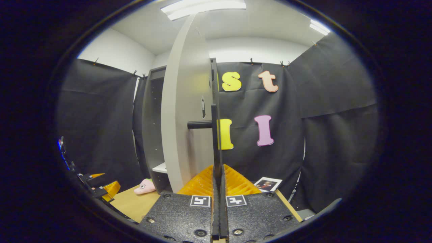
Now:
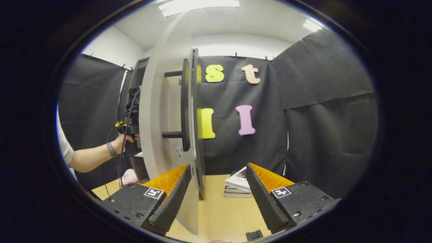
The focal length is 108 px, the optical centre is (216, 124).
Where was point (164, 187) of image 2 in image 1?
on the gripper
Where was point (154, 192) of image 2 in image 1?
on the gripper
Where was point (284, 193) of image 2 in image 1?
on the gripper
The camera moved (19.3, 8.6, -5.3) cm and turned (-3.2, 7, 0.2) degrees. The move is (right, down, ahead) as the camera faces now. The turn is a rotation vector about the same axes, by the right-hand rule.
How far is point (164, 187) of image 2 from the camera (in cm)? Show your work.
In image 1: it moves with the camera, so can't triangulate
Depth by eye ≈ 8.4 cm
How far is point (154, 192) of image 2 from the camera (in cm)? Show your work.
In image 1: it moves with the camera, so can't triangulate
Depth by eye ≈ 6.3 cm
